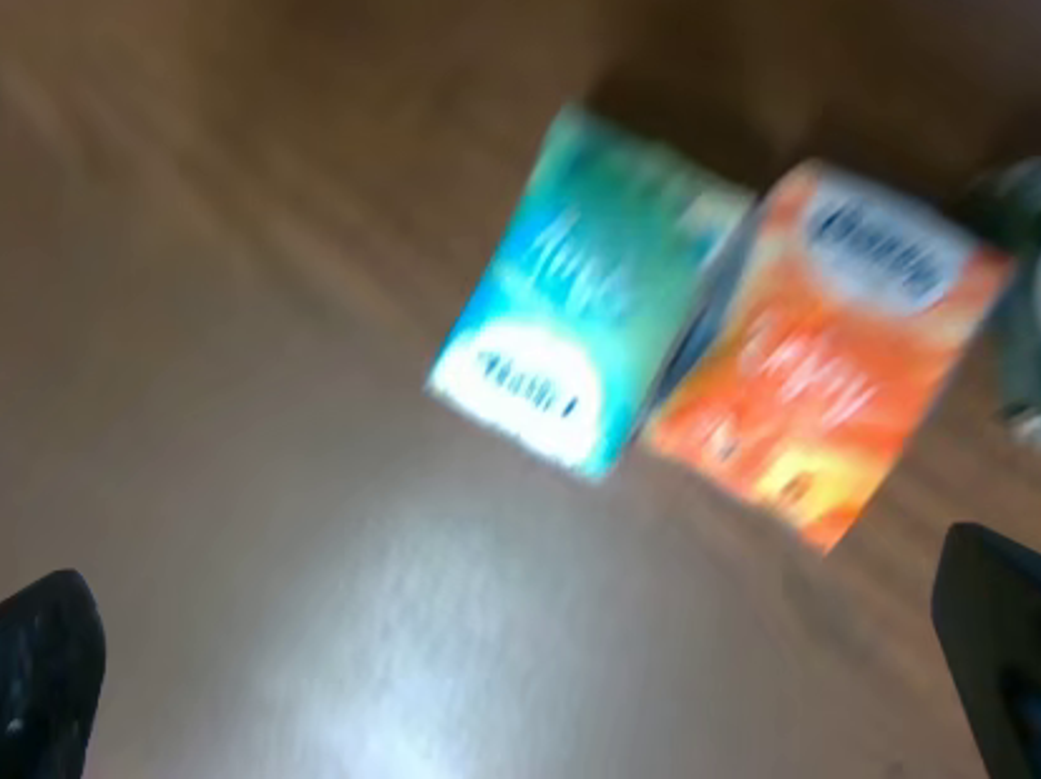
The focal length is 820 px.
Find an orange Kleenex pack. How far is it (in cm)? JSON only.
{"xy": [820, 350], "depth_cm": 17.6}
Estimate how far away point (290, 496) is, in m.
0.241
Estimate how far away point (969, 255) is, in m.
0.175
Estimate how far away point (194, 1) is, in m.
0.246
